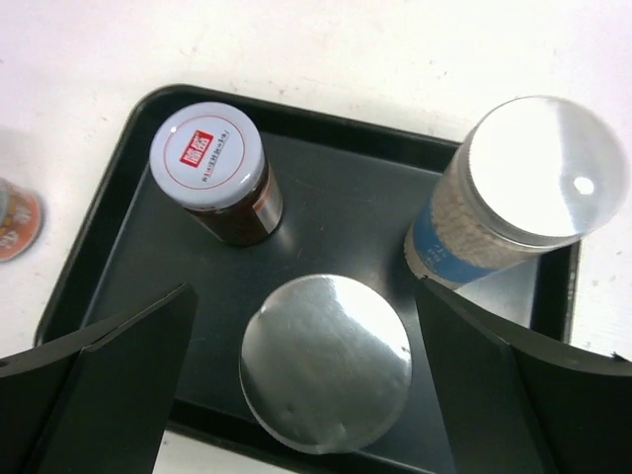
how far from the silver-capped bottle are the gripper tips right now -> 4 cm
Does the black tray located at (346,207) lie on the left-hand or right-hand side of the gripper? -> right
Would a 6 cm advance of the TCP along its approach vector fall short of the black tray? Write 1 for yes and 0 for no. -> 1
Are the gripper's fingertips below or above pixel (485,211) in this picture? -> below
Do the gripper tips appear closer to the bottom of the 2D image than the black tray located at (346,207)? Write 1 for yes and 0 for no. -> 1
